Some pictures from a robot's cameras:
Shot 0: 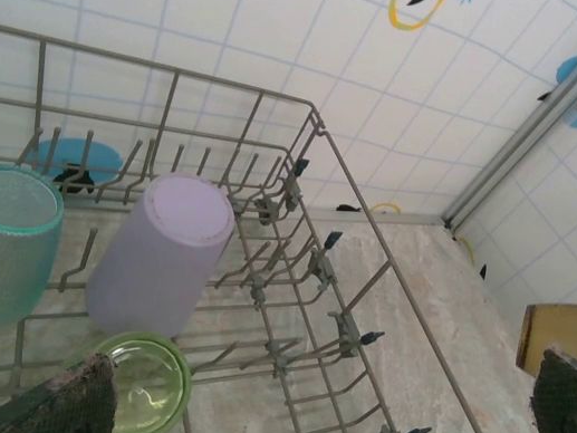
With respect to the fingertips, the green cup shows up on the left side of the frame.
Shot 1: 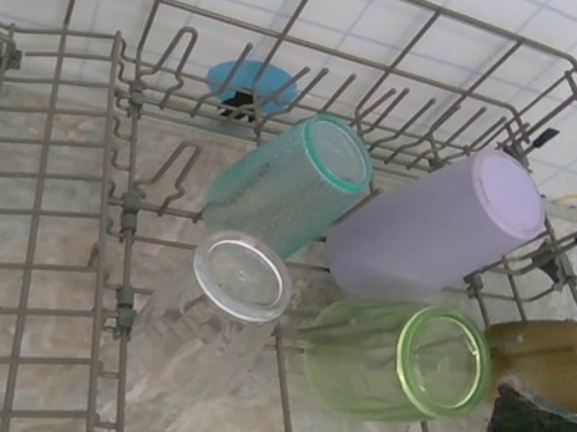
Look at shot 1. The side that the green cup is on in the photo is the right.
